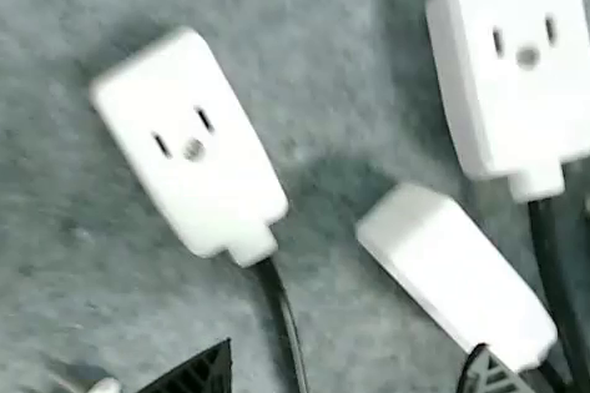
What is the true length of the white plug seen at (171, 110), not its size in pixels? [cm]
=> 5.7 centimetres.
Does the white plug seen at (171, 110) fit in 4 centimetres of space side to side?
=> Yes.
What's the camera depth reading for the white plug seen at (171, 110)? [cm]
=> 13.4 centimetres.
